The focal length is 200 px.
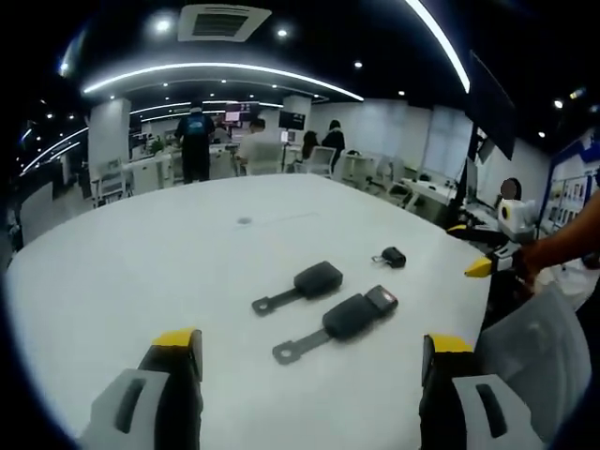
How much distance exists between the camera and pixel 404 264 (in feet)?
1.408

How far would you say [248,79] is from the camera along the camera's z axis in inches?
139.44

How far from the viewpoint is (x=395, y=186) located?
2.520 meters

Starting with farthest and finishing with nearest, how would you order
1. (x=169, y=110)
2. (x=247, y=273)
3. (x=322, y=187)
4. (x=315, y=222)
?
(x=169, y=110)
(x=322, y=187)
(x=315, y=222)
(x=247, y=273)

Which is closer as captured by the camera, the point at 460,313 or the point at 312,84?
the point at 460,313

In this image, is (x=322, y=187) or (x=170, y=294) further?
(x=322, y=187)

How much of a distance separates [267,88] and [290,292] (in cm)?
607.4

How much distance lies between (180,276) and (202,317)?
0.109 metres

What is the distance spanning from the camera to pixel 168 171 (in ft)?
6.967

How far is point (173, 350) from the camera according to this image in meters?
0.066

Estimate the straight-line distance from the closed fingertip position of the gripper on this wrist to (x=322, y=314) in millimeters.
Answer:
176

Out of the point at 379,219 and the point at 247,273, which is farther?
the point at 379,219

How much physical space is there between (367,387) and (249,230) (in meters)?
0.421

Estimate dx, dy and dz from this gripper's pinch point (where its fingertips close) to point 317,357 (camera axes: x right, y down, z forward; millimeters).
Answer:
(7, 87, 102)

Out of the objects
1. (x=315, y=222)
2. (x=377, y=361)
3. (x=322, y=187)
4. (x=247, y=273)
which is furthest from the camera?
(x=322, y=187)

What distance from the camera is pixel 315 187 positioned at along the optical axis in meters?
0.955

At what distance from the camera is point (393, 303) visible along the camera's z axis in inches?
11.41

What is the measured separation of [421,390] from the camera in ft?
0.558

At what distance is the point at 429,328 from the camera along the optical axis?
26.6 cm

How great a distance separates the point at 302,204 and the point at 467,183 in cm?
83.3

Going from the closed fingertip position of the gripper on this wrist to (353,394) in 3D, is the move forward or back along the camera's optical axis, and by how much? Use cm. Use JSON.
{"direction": "forward", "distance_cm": 5.8}

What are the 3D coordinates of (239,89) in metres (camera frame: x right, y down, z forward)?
(-1.903, -4.152, 4.009)

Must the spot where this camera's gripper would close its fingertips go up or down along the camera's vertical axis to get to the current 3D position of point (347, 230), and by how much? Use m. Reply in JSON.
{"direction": "up", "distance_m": 0.090}

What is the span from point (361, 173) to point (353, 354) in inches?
164.34

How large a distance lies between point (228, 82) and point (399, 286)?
558.4cm

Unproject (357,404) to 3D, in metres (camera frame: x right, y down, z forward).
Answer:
(0.054, 0.182, 0.162)

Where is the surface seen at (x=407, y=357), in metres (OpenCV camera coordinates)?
(0.137, 0.163, 0.218)
